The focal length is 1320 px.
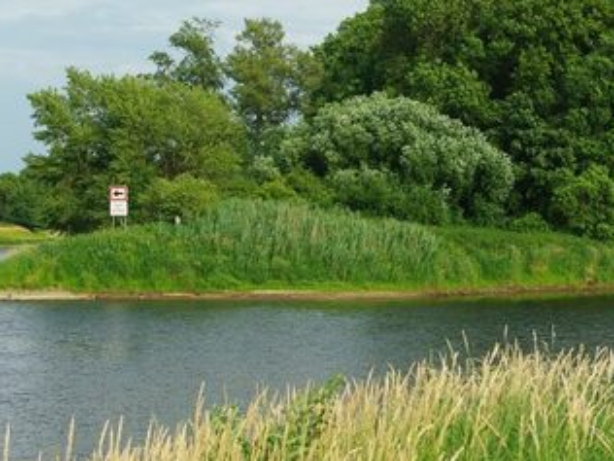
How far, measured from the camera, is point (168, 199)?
51.1 meters

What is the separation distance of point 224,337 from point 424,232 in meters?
18.9

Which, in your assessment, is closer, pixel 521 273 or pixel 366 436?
pixel 366 436

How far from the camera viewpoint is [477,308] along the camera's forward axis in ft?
143

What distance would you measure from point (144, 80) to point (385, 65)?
449 inches

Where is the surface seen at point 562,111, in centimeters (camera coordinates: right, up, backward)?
(1147, 534, -5841)

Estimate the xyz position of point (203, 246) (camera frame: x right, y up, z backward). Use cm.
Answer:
(-370, -55, -4789)

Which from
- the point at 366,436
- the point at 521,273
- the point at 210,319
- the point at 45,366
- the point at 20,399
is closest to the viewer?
the point at 366,436

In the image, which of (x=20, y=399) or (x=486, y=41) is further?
(x=486, y=41)

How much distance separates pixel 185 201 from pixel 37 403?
27.3 metres

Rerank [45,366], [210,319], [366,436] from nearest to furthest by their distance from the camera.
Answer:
[366,436]
[45,366]
[210,319]

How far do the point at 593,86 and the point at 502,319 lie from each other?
2123cm

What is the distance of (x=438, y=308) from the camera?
143 feet

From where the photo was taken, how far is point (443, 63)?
59887 mm

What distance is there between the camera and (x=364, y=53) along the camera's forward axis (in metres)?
65.7

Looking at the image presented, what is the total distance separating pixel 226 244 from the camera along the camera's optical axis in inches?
1882

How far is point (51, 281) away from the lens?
153 ft

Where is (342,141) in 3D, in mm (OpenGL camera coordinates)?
(1493, 3710, -54709)

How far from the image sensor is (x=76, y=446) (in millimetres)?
19079

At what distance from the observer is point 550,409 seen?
11.6 m

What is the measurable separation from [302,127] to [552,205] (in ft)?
37.4

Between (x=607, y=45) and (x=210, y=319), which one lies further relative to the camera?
(x=607, y=45)

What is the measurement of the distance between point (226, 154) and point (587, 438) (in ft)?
157
